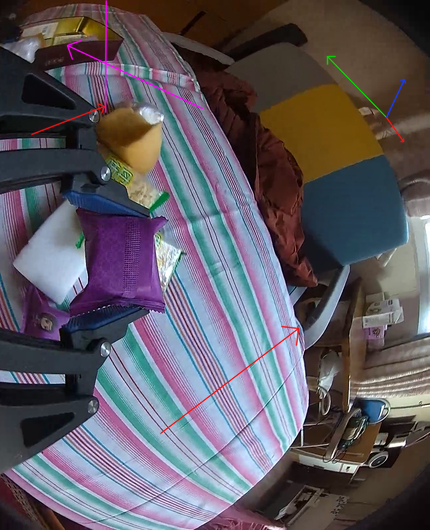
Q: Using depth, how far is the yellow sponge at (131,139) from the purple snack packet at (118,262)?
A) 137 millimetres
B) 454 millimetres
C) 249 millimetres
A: A
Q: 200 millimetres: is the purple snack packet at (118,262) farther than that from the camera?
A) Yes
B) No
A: B
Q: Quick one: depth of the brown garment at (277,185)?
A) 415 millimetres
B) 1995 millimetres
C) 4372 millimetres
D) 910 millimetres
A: A
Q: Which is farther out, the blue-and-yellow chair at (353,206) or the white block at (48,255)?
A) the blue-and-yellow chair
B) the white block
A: A
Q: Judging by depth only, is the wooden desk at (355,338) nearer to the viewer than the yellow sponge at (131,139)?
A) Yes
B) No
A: B
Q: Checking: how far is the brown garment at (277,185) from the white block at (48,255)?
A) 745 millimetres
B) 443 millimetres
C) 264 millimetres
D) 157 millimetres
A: B
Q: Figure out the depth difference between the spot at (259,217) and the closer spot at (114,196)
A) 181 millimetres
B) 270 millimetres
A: B
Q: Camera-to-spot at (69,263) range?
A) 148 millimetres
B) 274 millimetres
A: A
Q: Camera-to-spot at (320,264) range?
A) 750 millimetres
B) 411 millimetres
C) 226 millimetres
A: A
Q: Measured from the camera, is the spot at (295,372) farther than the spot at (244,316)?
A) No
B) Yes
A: B
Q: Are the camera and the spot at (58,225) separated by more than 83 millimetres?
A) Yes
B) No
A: A
